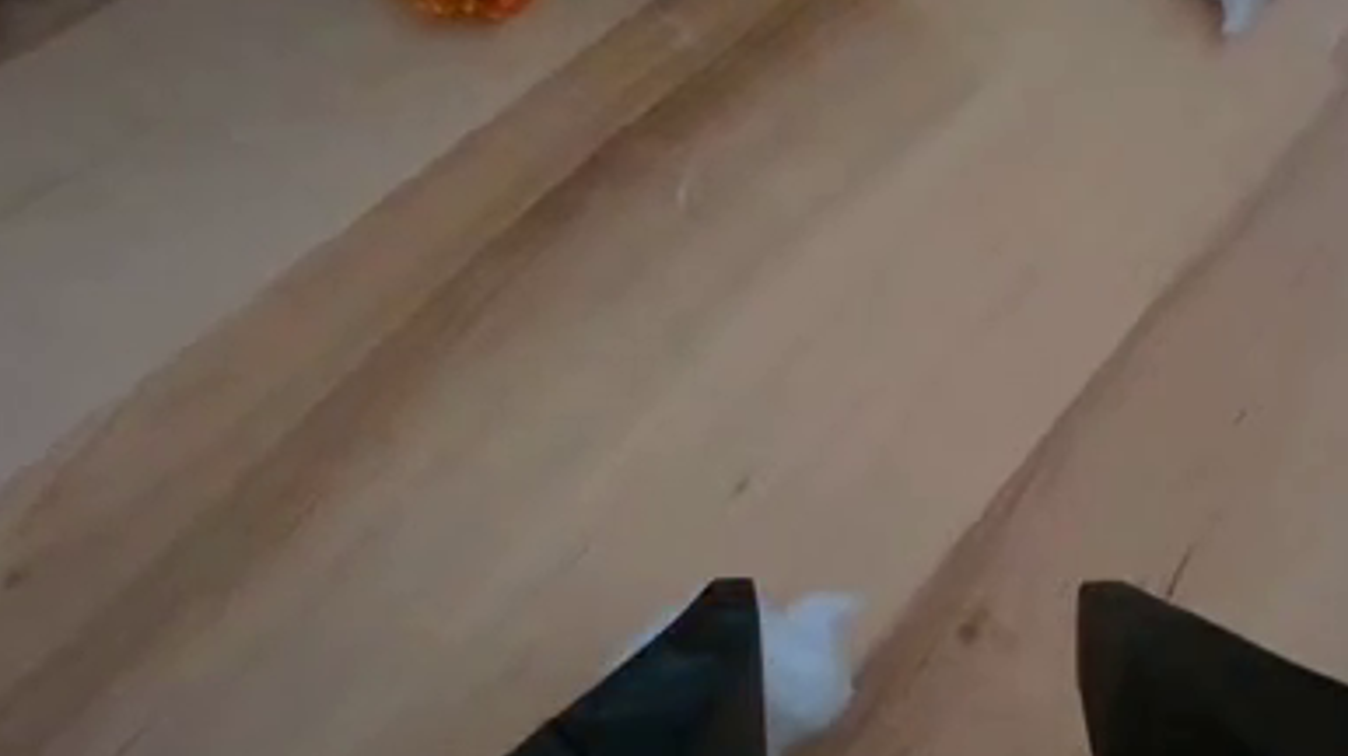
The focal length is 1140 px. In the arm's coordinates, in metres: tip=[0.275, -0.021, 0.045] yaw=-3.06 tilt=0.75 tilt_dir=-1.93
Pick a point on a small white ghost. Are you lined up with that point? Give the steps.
Small white ghost: pixel (814, 656)
Going straight down, the gripper lands at: (800, 675)
Error right in the picture: about 0.002 m
Error up in the picture: about 0.002 m
Picture right, in the arm's axes = (cos(yaw), sin(yaw)) = (cos(-3.06), sin(-3.06)) = (-0.997, -0.082)
Picture up, in the arm's axes = (-sin(yaw), cos(yaw)) = (0.082, -0.997)
Move = error right * picture right + error up * picture up = 0.002 * (-0.997, -0.082) + 0.002 * (0.082, -0.997) = (-0.002, -0.002) m
New position = tip + move = (0.275, -0.021) + (-0.002, -0.002) = (0.273, -0.023) m
Distance to move = sqrt((-0.002)^2 + (-0.002)^2) = 0.003 m
Lined up (within 0.02 m)? 0.003 < 0.02, so yes
